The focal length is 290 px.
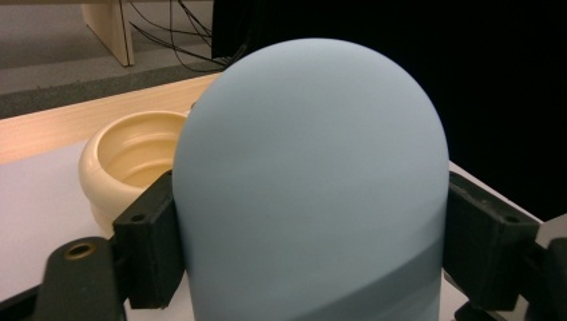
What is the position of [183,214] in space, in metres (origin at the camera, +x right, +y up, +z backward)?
(-0.027, -0.015, -0.078)

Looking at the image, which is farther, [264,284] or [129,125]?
[129,125]

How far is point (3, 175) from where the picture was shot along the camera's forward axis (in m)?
0.274

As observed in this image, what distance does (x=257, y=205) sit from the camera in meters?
0.069

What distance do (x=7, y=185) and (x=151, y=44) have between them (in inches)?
71.11

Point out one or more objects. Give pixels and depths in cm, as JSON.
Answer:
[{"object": "cream bowl", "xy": [126, 157], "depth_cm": 24.3}]

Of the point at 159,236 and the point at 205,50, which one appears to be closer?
the point at 159,236

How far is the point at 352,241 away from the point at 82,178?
7.46 inches

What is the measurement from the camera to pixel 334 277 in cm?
7.1

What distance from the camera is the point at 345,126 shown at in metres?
0.068

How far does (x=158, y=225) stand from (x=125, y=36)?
5.741 ft

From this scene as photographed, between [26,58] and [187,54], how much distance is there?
79.9 cm

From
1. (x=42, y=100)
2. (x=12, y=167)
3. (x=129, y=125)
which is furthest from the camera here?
(x=42, y=100)

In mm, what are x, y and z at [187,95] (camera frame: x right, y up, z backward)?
(-150, 102, -453)

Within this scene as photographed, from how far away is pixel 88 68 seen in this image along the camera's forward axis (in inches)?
59.67

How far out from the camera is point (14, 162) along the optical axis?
0.286m

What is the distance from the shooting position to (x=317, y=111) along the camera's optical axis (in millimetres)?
68

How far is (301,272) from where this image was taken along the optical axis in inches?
2.79
